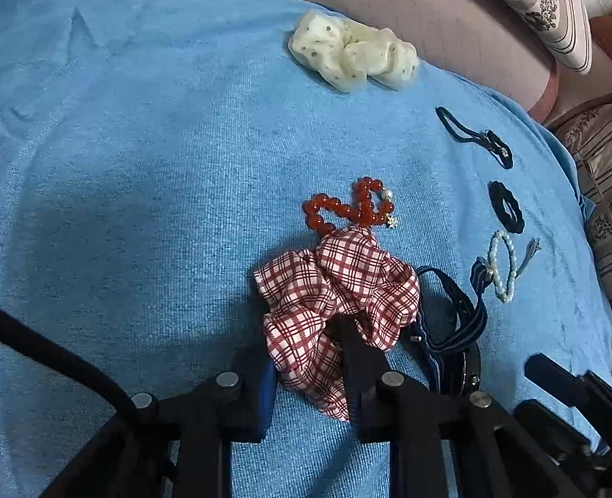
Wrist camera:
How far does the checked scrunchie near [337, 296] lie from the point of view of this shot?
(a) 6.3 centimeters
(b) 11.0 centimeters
b
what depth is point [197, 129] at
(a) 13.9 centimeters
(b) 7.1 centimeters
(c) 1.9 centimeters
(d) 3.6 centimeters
a
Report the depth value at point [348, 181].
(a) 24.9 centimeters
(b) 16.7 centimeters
b
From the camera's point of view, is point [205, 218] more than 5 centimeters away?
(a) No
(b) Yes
b
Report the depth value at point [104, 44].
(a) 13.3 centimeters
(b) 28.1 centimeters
a
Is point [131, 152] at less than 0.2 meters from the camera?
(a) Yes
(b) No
a
